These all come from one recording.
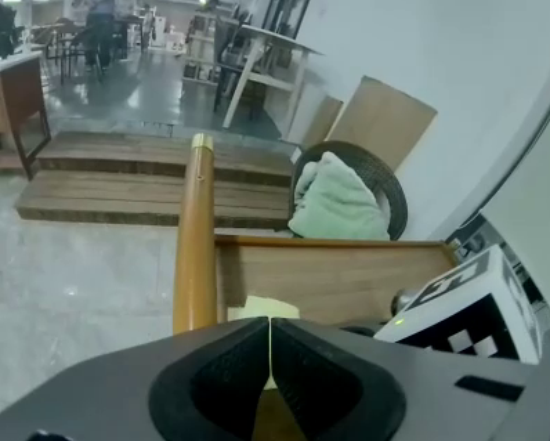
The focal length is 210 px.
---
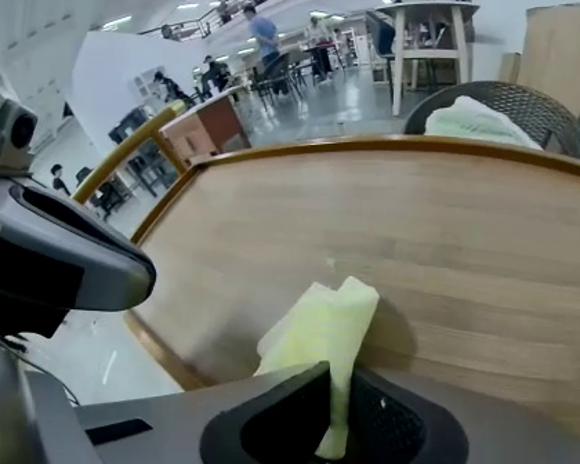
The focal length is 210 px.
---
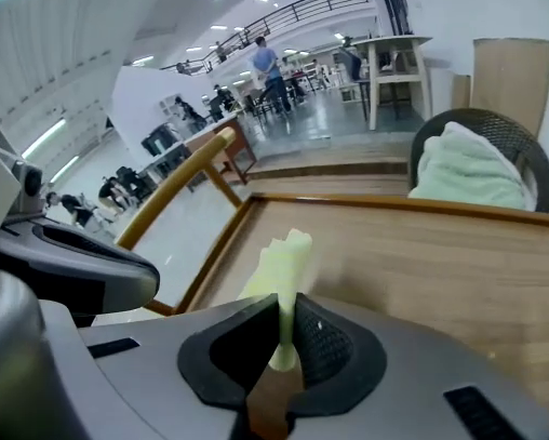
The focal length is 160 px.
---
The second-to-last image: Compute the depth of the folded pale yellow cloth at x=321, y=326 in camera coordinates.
approx. 11.2 centimetres

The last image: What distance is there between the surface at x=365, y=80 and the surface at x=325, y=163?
approx. 100.3 centimetres

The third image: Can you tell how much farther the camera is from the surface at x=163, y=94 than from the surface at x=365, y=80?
approx. 222.2 centimetres

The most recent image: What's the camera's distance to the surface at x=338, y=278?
approx. 16.7 centimetres

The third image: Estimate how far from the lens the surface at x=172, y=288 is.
approx. 129.0 centimetres

